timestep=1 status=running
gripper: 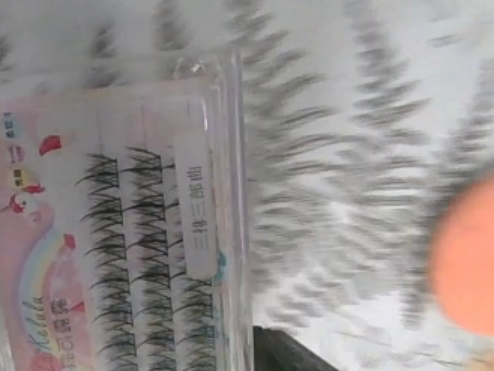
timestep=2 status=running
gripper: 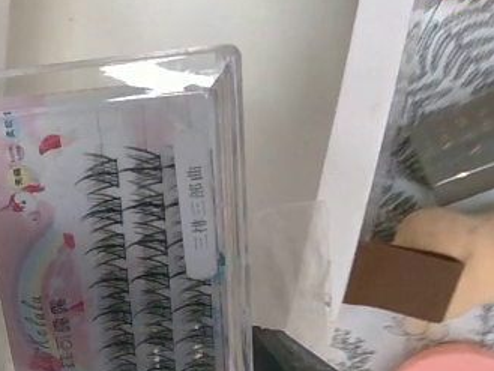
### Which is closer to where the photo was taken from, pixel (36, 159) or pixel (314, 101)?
Pixel (36, 159)

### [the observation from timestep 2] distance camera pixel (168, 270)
12.5 cm

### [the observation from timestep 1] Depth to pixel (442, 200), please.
19.4 cm

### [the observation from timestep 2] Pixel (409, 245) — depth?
22.7 cm

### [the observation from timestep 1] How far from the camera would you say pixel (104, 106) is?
11.4 cm

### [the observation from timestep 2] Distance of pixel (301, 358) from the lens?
11.9 cm

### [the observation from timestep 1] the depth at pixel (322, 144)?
18.1 cm

